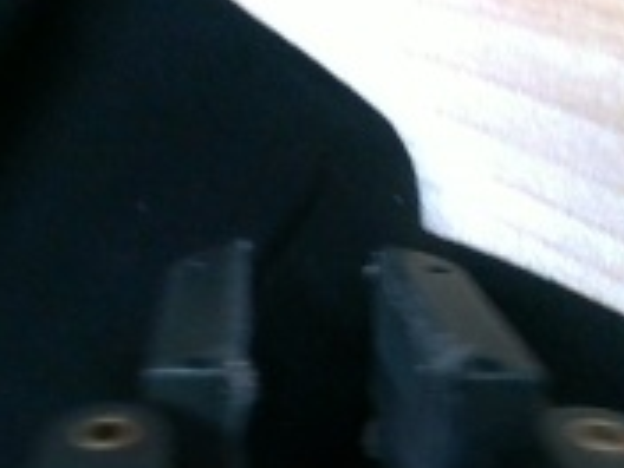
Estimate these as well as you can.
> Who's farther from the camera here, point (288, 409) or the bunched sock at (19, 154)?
the bunched sock at (19, 154)
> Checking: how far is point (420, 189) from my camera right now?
about 0.124 m
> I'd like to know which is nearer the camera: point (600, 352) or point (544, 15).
point (600, 352)
